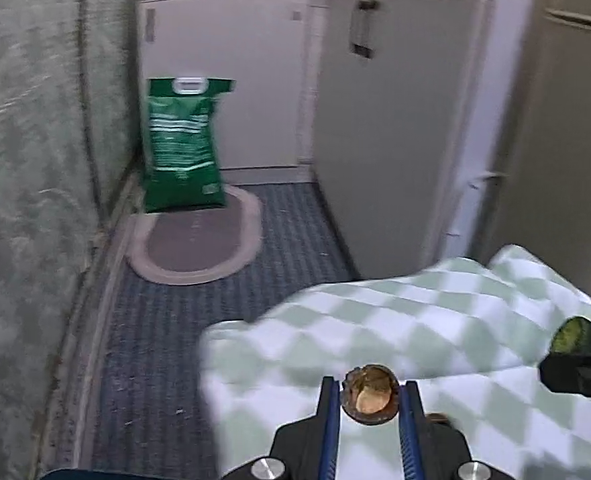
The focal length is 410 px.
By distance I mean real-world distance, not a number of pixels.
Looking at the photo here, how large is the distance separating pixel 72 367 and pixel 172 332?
0.843ft

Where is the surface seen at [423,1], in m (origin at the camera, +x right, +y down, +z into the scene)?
(0.185, -0.390, 0.561)

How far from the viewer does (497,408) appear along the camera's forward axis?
199 millimetres

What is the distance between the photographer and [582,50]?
0.331m

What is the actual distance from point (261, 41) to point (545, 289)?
1192 millimetres

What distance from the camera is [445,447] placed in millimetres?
80

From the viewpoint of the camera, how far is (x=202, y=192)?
1285 mm

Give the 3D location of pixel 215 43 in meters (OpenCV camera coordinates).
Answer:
(-0.272, -0.622, 1.188)

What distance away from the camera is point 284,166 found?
1465 mm

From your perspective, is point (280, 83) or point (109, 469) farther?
point (280, 83)

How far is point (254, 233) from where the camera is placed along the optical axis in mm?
1196

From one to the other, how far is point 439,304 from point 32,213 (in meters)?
0.607

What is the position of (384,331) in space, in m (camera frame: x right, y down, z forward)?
(0.052, 0.055, 0.237)

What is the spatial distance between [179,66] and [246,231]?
58.5cm

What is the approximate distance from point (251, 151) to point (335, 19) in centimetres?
53.5

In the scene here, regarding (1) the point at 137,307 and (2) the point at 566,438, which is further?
(1) the point at 137,307

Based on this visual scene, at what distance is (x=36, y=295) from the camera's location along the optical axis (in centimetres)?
55.9

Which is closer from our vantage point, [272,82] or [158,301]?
[158,301]

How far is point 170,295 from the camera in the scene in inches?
37.66

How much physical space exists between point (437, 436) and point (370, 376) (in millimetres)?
38

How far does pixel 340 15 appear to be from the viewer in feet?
3.392

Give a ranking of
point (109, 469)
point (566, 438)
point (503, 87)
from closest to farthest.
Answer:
1. point (566, 438)
2. point (503, 87)
3. point (109, 469)

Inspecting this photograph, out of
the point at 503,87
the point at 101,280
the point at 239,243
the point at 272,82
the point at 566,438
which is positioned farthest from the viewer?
the point at 272,82
